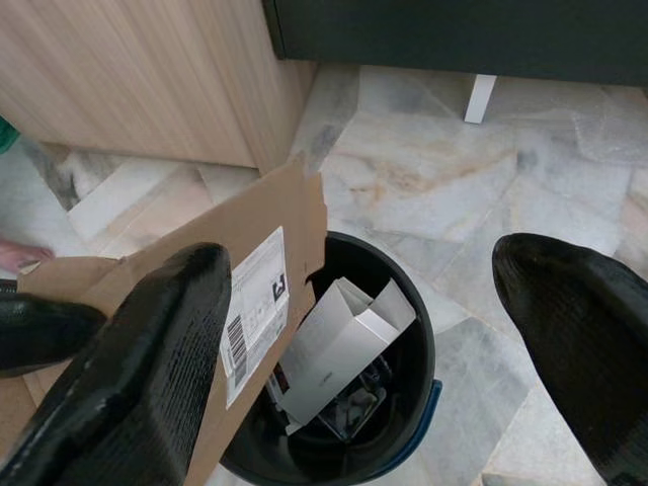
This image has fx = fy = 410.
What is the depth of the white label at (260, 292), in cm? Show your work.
Physical size ≈ 11.2 cm
Endpoints: (245, 383), (270, 234)
Apparent size = √((270 - 245)² + (383 - 234)²) = 151 px
Depth = focal length × physical size / apparent size = 410 × 11.2 / 151 = 30.4 cm
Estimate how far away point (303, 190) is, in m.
0.35
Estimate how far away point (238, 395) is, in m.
0.29
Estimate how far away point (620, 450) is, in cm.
6.5
